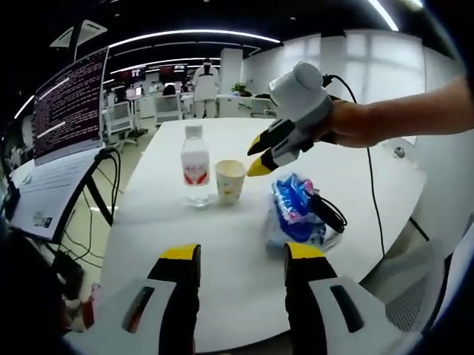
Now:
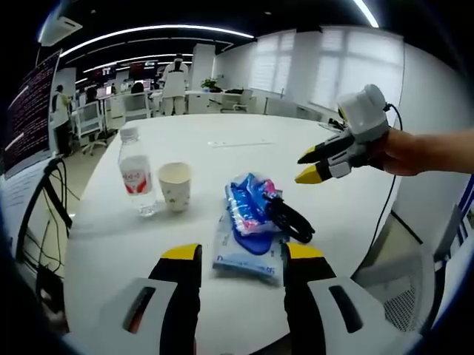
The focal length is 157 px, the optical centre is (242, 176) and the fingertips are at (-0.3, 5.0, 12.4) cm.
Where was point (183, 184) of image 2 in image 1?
[240, 178]
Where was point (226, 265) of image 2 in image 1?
[277, 247]
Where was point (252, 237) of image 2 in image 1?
[296, 226]
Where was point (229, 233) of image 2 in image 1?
[277, 222]
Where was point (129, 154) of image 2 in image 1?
[192, 148]
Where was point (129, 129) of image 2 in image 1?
[196, 126]
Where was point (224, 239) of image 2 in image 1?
[273, 227]
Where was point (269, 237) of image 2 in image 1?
[310, 227]
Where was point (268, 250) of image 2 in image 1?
[309, 238]
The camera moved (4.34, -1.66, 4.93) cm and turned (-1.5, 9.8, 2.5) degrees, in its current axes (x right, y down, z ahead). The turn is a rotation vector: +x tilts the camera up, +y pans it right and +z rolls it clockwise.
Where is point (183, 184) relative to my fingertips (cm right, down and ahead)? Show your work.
In image 1: (240, 178)
Lens distortion: too large to triangulate
Depth by eye: about 25.6 cm
Right of the camera: about -10.1 cm
Down from the camera: about 1.4 cm
Offset = (right, down, depth) - fingertips = (-10.1, 1.4, 25.6) - (-0.3, 5.0, 12.4) = (-9.8, -3.6, 13.2) cm
Would the fingertips close on that exact spot? no
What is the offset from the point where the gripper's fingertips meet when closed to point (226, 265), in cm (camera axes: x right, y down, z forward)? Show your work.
In image 1: (277, 247)
Lens distortion: too large to triangulate
Depth by eye: about 19.1 cm
Right of the camera: about -2.2 cm
Down from the camera: about 12.3 cm
Offset = (right, down, depth) - fingertips = (-2.2, 12.3, 19.1) - (-0.3, 5.0, 12.4) = (-1.9, 7.3, 6.7) cm
Would the fingertips close on that exact spot? no
